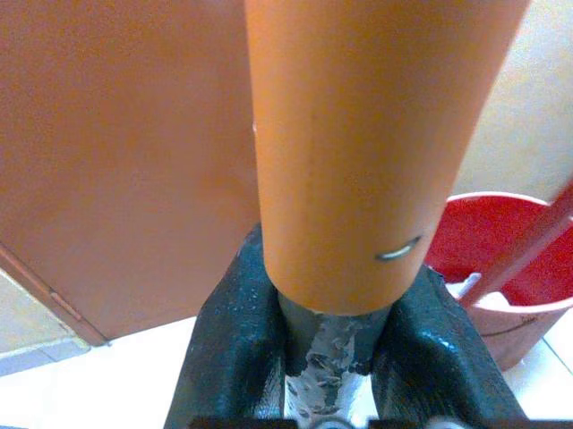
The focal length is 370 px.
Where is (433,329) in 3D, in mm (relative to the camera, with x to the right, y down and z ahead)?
(24, 19, 61)

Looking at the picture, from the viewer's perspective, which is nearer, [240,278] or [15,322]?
[240,278]

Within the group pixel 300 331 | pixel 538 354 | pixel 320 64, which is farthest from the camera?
pixel 538 354

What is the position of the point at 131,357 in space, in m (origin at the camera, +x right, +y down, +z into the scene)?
(-0.408, 0.371, 0.940)

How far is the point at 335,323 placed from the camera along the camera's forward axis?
6.3 cm

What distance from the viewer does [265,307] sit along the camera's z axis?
6.4 centimetres

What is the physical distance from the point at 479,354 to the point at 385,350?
0.053 ft

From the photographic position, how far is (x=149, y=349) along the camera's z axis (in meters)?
0.95

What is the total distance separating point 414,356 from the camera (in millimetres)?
61

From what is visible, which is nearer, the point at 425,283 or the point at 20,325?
the point at 425,283

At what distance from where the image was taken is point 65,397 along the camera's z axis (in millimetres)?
893

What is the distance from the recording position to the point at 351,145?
0.165ft

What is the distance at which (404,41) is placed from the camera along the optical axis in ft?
0.14

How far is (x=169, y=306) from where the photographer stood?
96.4 cm

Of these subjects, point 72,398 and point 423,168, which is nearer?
point 423,168

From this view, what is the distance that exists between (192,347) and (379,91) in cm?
4.9

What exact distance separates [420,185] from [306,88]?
2.3 cm

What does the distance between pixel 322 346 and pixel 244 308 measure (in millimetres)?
16

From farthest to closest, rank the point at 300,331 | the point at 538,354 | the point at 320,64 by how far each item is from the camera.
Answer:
1. the point at 538,354
2. the point at 300,331
3. the point at 320,64

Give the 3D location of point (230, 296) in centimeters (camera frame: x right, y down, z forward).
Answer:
(-1.0, 1.5, 6.5)

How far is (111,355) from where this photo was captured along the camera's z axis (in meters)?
0.95

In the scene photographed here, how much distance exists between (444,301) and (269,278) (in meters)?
0.03

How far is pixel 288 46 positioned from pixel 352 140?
15 millimetres
